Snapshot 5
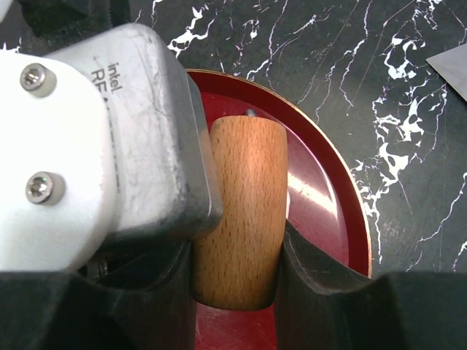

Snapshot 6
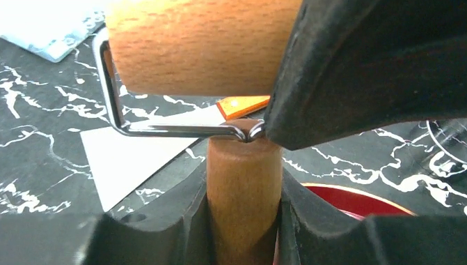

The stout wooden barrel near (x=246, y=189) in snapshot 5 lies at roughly 0.108 m from the camera.
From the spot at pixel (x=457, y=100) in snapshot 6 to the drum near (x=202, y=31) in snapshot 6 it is 0.048 m.
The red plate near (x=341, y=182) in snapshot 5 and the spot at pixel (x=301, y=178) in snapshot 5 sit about 0.033 m from each other.
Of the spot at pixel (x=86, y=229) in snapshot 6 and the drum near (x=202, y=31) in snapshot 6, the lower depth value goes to the spot at pixel (x=86, y=229) in snapshot 6.
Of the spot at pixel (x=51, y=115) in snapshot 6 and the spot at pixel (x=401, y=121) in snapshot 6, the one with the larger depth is the spot at pixel (x=51, y=115) in snapshot 6.
